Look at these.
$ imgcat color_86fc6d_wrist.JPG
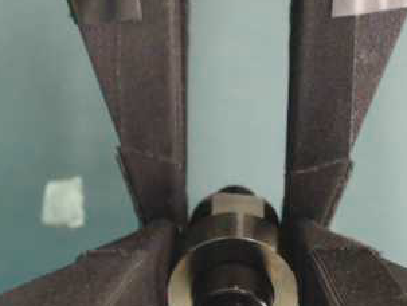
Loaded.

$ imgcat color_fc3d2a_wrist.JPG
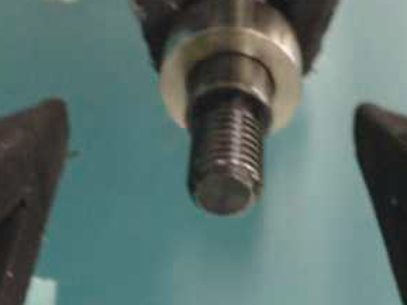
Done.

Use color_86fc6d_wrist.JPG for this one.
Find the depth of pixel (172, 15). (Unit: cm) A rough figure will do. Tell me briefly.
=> Maybe 13cm.
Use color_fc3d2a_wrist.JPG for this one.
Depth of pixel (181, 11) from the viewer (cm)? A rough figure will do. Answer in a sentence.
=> It's roughly 13cm from the lens.
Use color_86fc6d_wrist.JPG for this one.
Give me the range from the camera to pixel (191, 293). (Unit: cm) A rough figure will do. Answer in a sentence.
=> I'd say 16cm.
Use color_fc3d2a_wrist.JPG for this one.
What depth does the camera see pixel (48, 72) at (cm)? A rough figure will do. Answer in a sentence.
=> That's 23cm.
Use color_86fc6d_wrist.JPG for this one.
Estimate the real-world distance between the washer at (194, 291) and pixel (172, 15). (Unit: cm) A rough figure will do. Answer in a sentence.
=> They're about 5cm apart.
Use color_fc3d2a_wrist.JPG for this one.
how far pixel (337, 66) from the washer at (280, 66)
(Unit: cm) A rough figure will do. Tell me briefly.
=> Roughly 12cm in a straight line.
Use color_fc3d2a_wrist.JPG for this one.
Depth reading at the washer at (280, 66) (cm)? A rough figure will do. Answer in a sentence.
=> The depth is 13cm.
